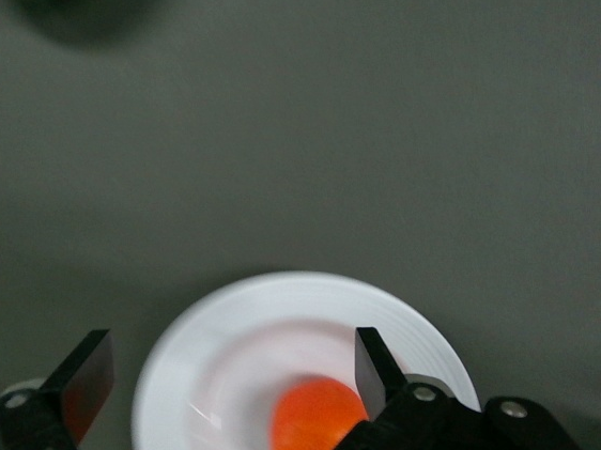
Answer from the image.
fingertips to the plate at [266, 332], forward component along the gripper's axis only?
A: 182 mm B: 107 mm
B
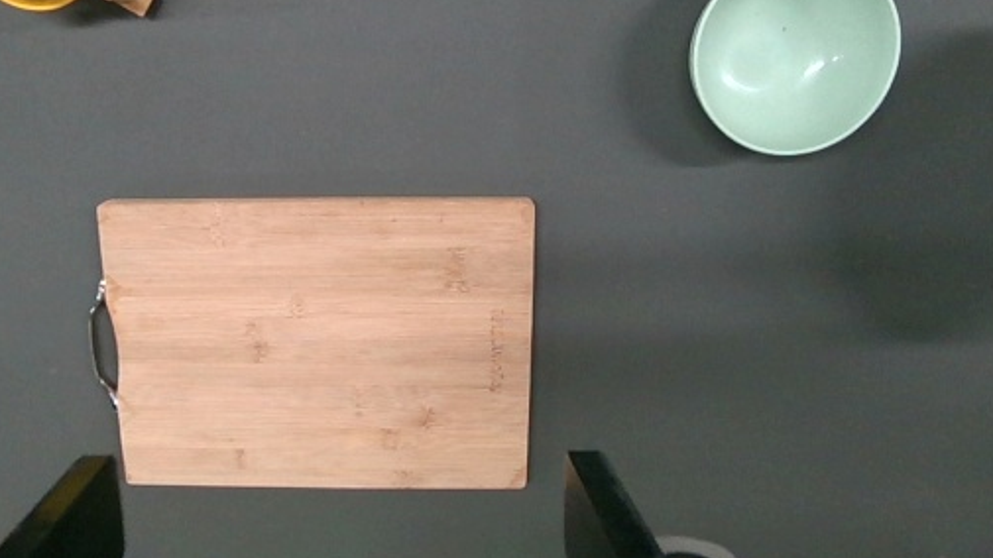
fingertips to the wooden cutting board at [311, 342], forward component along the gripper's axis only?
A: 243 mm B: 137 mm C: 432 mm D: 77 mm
C
